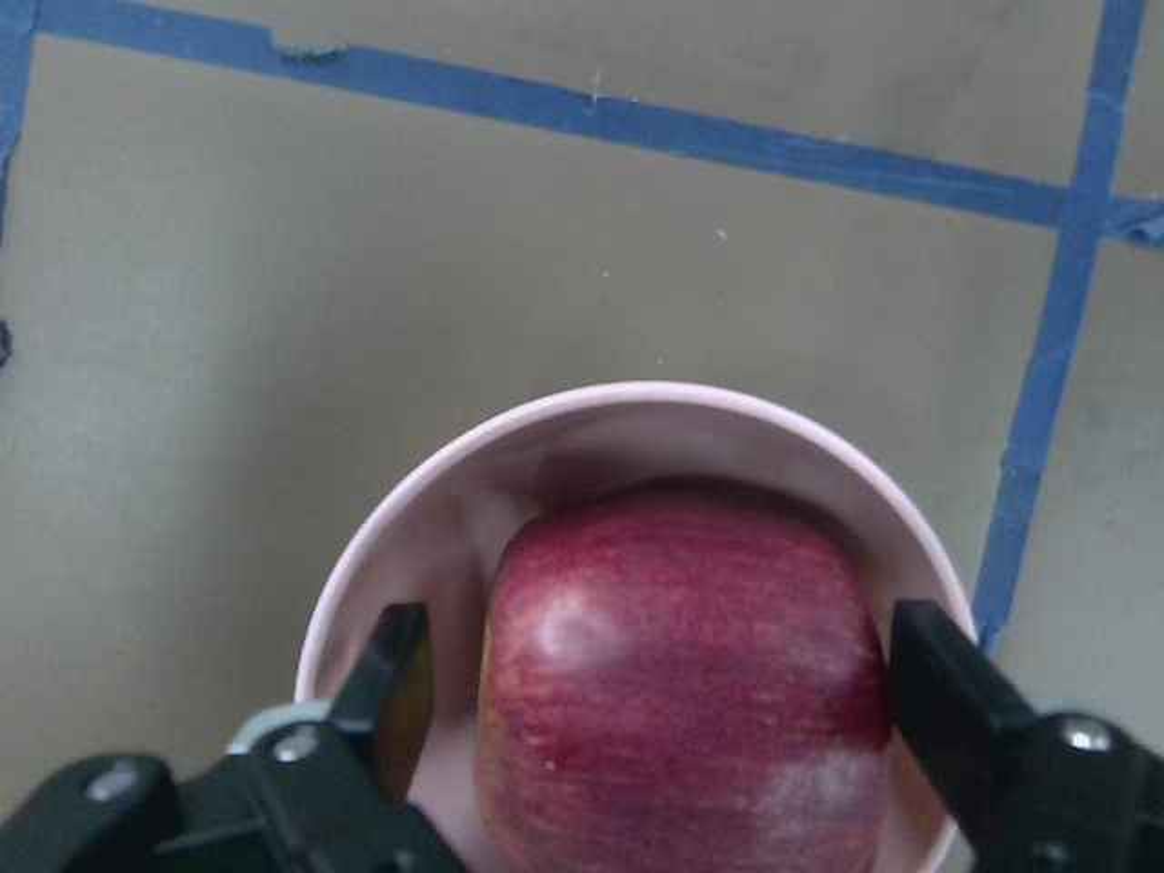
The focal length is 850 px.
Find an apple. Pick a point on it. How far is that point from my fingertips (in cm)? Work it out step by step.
Where the fingertips would meet: at (658, 640), depth ≈ 15.9 cm
Apple: at (684, 708), depth ≈ 13.4 cm
Ahead = object depth − fingertip depth = 13.4 − 15.9 = -2.5 cm
Right of the fingertips ≈ 0.2 cm
Down from the fingertips ≈ 0.5 cm
Total distance = √(ahead² + right² + down²) = √((-2.5)² + 0.2² + 0.5²) = 2.6 cm
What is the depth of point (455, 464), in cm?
13.9
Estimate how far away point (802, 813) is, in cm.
13.3
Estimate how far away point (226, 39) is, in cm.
18.2
